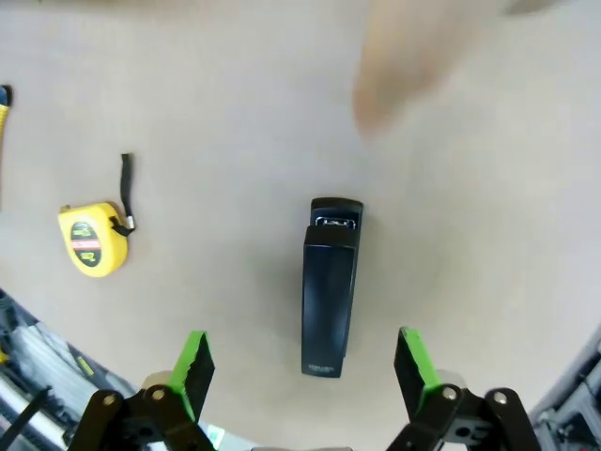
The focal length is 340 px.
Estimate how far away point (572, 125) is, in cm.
17.0
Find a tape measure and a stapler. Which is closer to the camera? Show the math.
Tape measure: at (95, 235), depth ≈ 22.9 cm
Stapler: at (332, 235), depth ≈ 17.5 cm
Comparison: 17.5 < 22.9
Answer: stapler
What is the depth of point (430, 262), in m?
0.218
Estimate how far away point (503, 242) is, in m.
0.205
